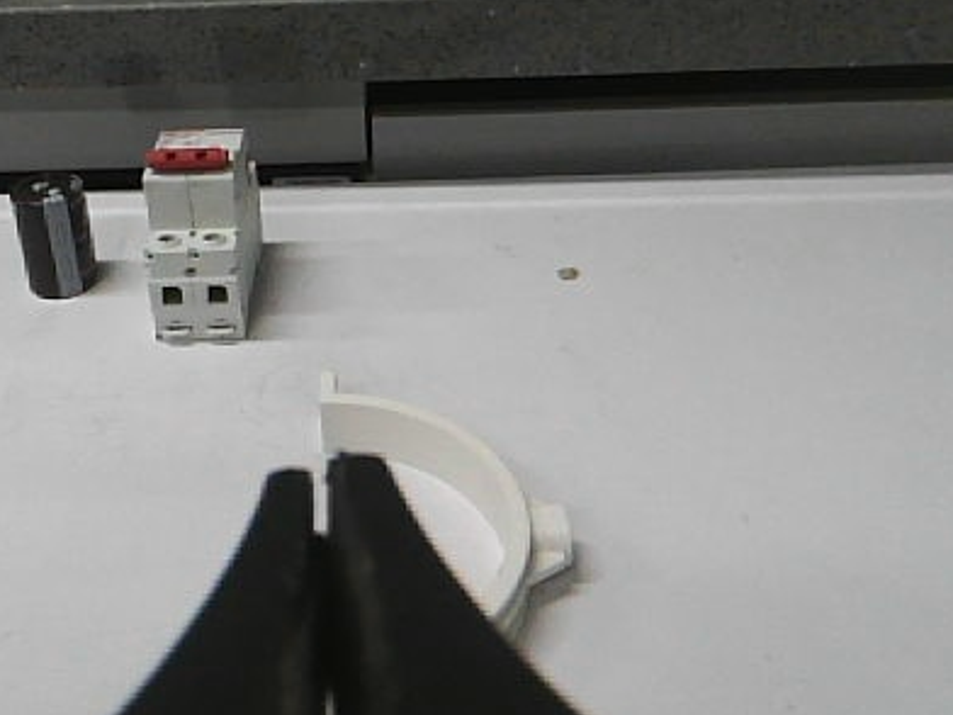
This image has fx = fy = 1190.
the black cylinder approach depth from the gripper tips:
36.0 cm.
left or right from the jaws to the black cylinder:
Left.
